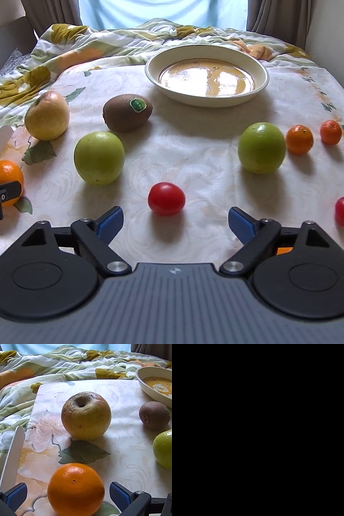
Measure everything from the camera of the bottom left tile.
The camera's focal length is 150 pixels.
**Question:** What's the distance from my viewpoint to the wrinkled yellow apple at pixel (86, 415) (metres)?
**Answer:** The camera is 0.193 m from the wrinkled yellow apple at pixel (86, 415).

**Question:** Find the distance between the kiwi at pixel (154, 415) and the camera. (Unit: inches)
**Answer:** It's about 9.0 in away.

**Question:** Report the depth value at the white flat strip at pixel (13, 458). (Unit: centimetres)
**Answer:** It's roughly 17.9 cm from the lens.

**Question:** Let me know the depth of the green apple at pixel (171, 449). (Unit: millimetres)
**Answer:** Close to 171 mm.

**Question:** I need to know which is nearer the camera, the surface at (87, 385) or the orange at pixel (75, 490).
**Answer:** The orange at pixel (75, 490) is the nearer one.

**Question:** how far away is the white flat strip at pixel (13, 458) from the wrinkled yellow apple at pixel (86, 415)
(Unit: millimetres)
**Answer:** Roughly 107 mm in a straight line.

